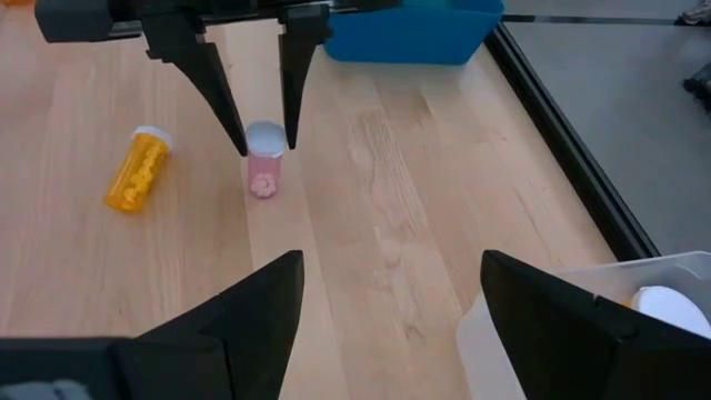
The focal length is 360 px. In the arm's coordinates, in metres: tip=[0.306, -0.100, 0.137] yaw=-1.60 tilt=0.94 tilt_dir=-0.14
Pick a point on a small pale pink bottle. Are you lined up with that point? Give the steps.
Small pale pink bottle: at (263, 165)
Spot straight below the gripper: (337, 351)
Error right in the picture ≈ -0.058 m
Error up in the picture ≈ 0.105 m
Picture right, in the arm's axes = (cos(yaw), sin(yaw)) = (cos(-1.60), sin(-1.60)) = (-0.029, -1.000)
Picture up, in the arm's axes = (-sin(yaw), cos(yaw)) = (1.000, -0.029)
Move = error right · picture right + error up · picture up = -0.058 · (-0.029, -1.000) + 0.105 · (1.000, -0.029) = (0.107, 0.055) m
Goal = tip + move = (0.306, -0.100) + (0.107, 0.055) = (0.413, -0.045) m
Distance to move = √(0.107² + 0.055²) = 0.120 m
Lined up (within 0.02 m)? 0.120 ≥ 0.02, so no
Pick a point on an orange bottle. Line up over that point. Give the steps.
Orange bottle: at (138, 168)
Spot straight below the gripper: (337, 351)
Error right in the picture ≈ -0.150 m
Error up in the picture ≈ 0.115 m
Picture right, in the arm's axes = (cos(yaw), sin(yaw)) = (cos(-1.60), sin(-1.60)) = (-0.029, -1.000)
Picture up, in the arm's axes = (-sin(yaw), cos(yaw)) = (1.000, -0.029)
Move = error right · picture right + error up · picture up = -0.150 · (-0.029, -1.000) + 0.115 · (1.000, -0.029) = (0.119, 0.147) m
Goal = tip + move = (0.306, -0.100) + (0.119, 0.147) = (0.425, 0.047) m
Distance to move = √(0.119² + 0.147²) = 0.189 m
Lined up to begin with (within 0.02 m)? 0.189 ≥ 0.02, so no
